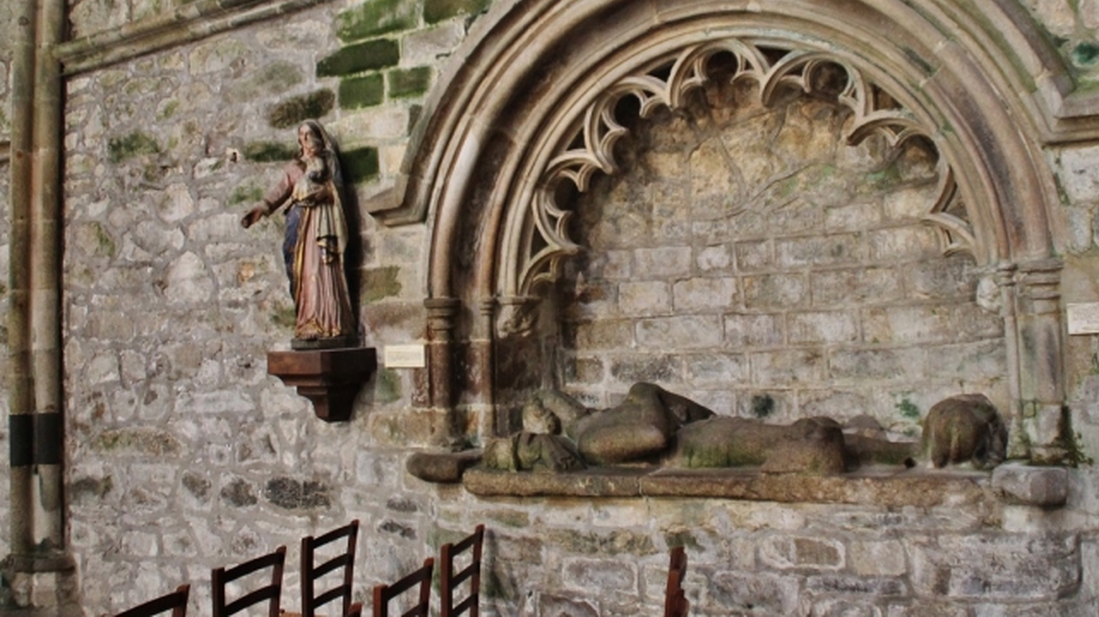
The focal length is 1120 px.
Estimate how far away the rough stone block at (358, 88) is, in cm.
516.8
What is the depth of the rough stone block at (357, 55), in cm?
518.0
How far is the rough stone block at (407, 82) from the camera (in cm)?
502.0
